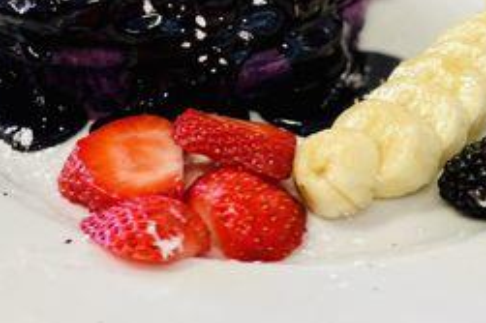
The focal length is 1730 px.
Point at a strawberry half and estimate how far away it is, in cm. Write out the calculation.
Location: (150, 231)
Endpoints: (80, 225), (210, 236)
Size in the image = √((210 − 80)² + (236 − 225)²) = 130 px
True size ≈ 3.2 cm
Distance = focal length × true size ÷ size in the image = 1730 × 3.2 ÷ 130 = 42.6 cm
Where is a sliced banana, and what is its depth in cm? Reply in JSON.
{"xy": [442, 95], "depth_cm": 48.4}
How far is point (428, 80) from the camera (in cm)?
49.4
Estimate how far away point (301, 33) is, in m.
0.511
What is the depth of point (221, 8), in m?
0.498
